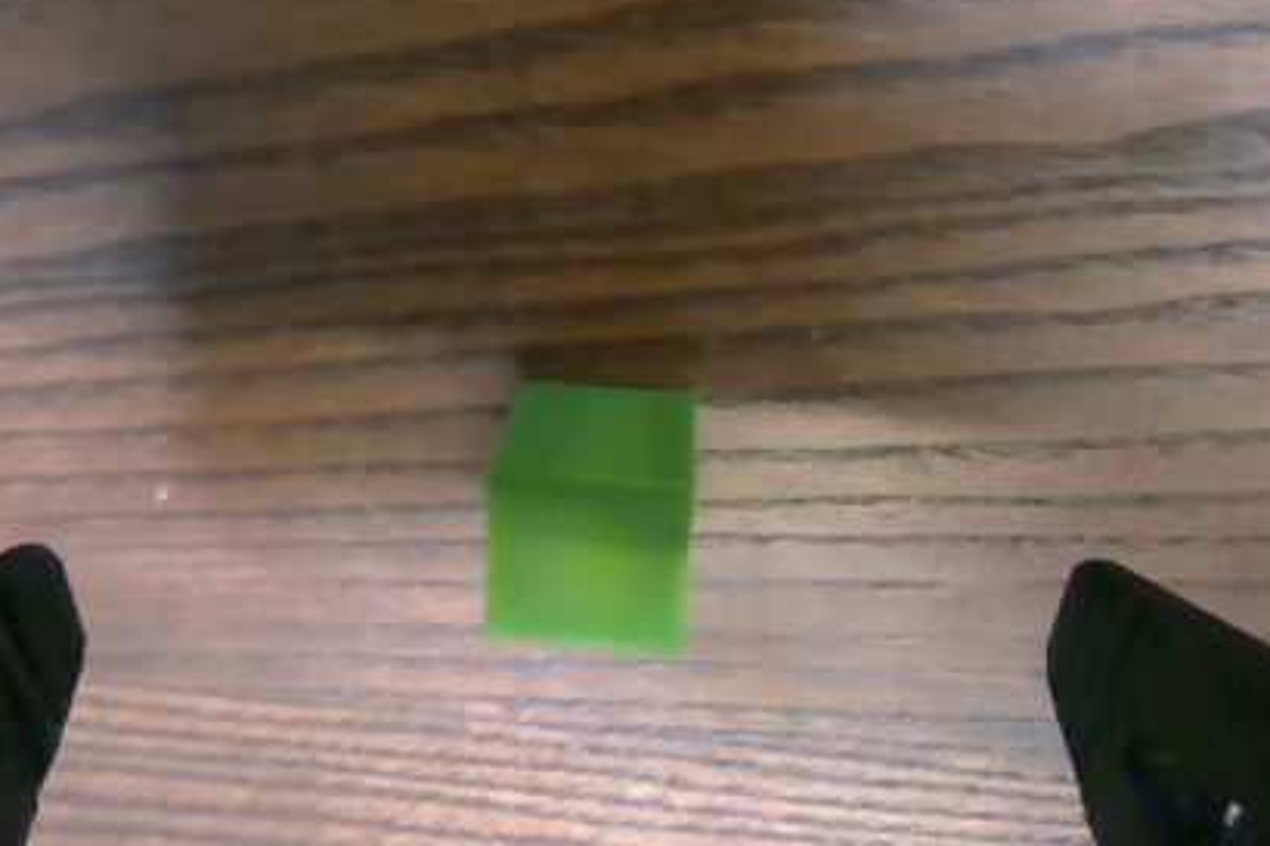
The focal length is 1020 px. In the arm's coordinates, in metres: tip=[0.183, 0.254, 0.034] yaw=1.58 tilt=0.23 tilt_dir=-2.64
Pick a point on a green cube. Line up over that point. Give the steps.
Green cube: at (590, 515)
Spot straight below the gripper: (587, 492)
Gap right in the picture ≈ 0.001 m
Gap up in the picture ≈ -0.002 m
Picture right, in the arm's axes = (cos(yaw), sin(yaw)) = (cos(1.58), sin(1.58)) = (-0.009, 1.000)
Picture up, in the arm's axes = (-sin(yaw), cos(yaw)) = (-1.000, -0.009)
Move = gap right × picture right + gap up × picture up = 0.001 × (-0.009, 1.000) + (-0.002) × (-1.000, -0.009) = (0.002, 0.001) m
Goal = tip + move = (0.183, 0.254) + (0.002, 0.001) = (0.185, 0.255) m
Length of the move = √(0.002² + 0.001²) = 0.002 m
Lined up before the move (within 0.02 m)? 0.002 < 0.02, so yes
